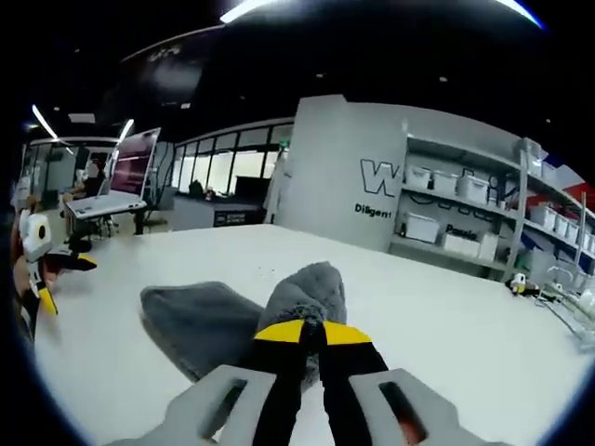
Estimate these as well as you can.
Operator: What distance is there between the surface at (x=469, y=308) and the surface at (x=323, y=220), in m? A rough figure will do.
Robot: 2.53
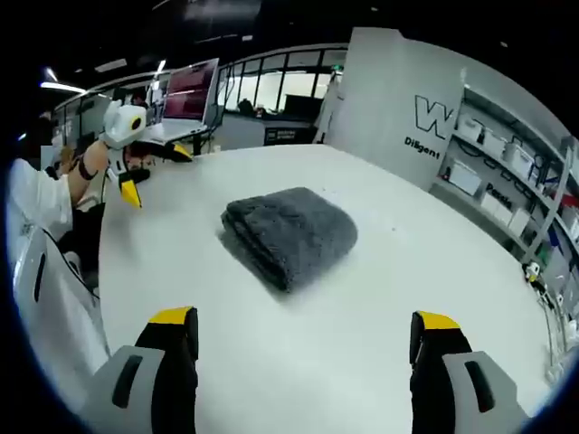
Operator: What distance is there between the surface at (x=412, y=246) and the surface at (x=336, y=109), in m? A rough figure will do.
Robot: 2.66
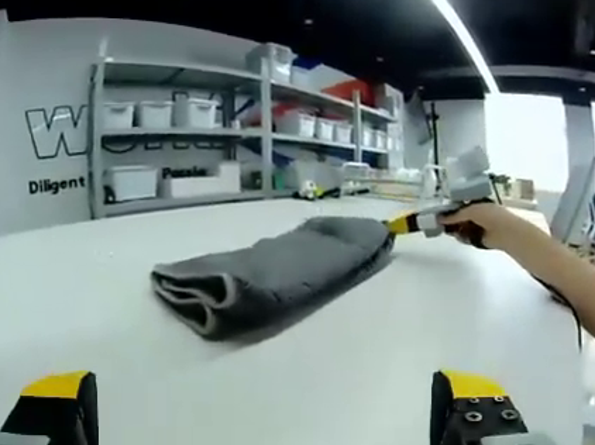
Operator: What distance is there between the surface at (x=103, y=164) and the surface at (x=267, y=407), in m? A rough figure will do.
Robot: 2.76
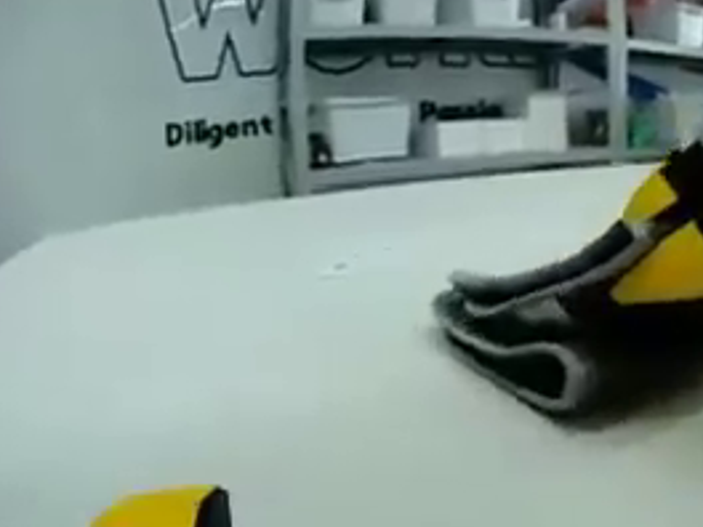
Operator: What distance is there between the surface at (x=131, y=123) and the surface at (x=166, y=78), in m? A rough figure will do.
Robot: 0.26
